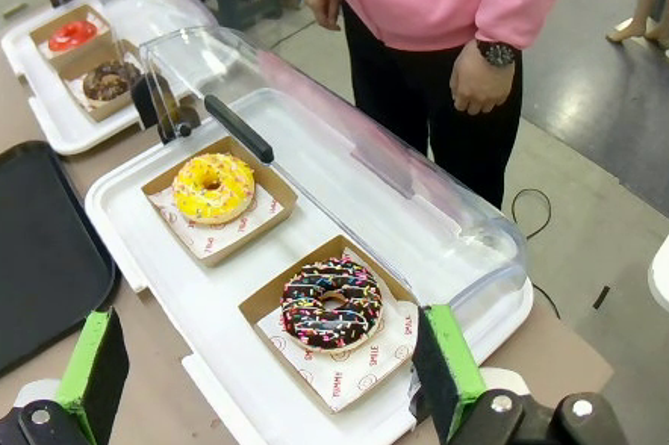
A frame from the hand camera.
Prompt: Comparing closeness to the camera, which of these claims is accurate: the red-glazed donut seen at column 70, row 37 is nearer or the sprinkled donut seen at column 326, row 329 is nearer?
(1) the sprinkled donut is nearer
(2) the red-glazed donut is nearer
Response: 1

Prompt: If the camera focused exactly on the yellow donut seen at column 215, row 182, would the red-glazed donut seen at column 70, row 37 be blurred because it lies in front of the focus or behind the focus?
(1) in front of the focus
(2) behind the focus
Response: 2

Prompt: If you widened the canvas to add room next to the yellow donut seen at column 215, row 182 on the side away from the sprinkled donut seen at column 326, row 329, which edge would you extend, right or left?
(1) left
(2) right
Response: 1

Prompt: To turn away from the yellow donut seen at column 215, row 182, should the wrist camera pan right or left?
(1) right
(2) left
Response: 1

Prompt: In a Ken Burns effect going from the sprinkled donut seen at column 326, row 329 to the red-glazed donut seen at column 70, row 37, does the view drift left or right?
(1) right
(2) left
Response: 2

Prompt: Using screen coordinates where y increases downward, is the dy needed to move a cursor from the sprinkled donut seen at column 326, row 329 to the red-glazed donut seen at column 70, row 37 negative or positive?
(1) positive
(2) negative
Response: 2

